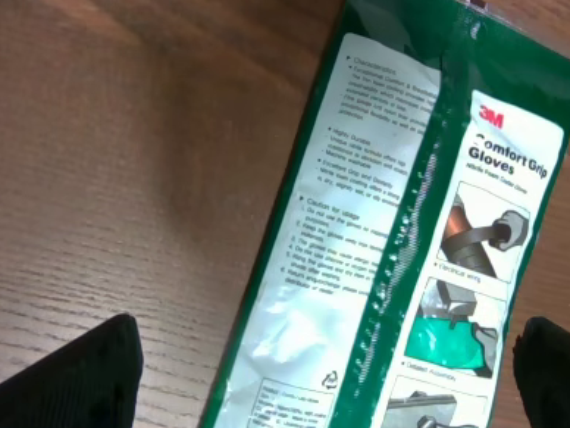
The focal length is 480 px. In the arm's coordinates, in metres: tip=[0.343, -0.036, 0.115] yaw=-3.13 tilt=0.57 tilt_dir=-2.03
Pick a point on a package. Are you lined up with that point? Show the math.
Package: at (366, 347)
Going straight down, the gripper lands at: (244, 261)
Offset right in the picture ~ 0.054 m
Offset up in the picture ~ -0.039 m
Picture right, in the arm's axes = (cos(yaw), sin(yaw)) = (cos(-3.13), sin(-3.13)) = (-1.000, -0.012)
Picture up, in the arm's axes = (-sin(yaw), cos(yaw)) = (0.012, -1.000)
Move = offset right * picture right + offset up * picture up = 0.054 * (-1.000, -0.012) + (-0.039) * (0.012, -1.000) = (-0.054, 0.038) m
Goal = tip + move = (0.343, -0.036) + (-0.054, 0.038) = (0.289, 0.002) m
Distance to move = sqrt((-0.054)**2 + 0.038**2) = 0.066 m
Lined up (within 0.02 m)? 0.066 >= 0.02, so no
